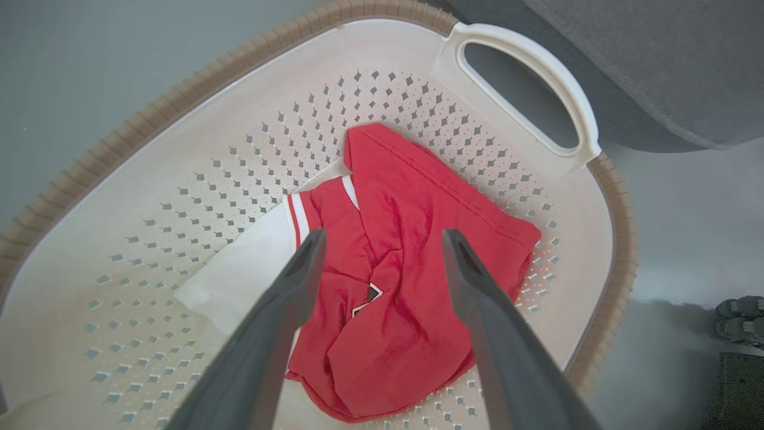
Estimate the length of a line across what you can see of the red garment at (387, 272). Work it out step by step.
Real span ≈ 21.6 cm
Endpoints: (304, 388), (457, 176)
Span in the image = √((457 − 304)² + (388 − 176)²) = 261 px
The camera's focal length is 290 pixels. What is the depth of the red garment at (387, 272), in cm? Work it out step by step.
Depth = focal length × real span ÷ span in the image = 290 × 21.6 ÷ 261 = 24.0 cm
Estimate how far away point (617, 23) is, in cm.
21.3
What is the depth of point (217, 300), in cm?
23.0
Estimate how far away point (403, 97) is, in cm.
23.8
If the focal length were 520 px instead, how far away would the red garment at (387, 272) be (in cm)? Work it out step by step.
Depth = focal length × real span ÷ span in the image = 520 × 21.6 ÷ 261 = 43.0 cm
